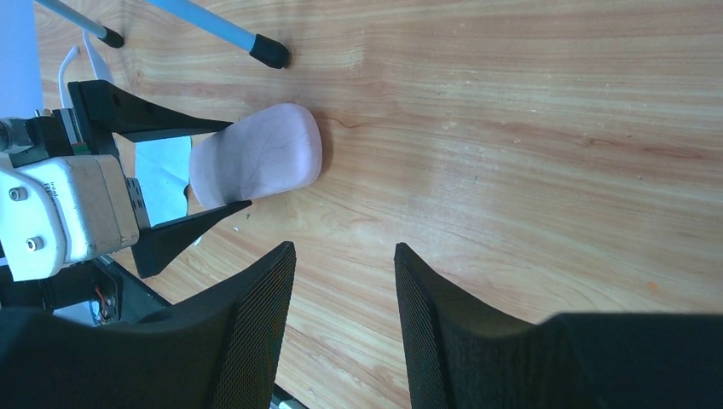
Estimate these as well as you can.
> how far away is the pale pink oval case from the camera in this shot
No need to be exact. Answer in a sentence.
The camera is 0.27 metres from the pale pink oval case.
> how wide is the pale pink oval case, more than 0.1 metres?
nope
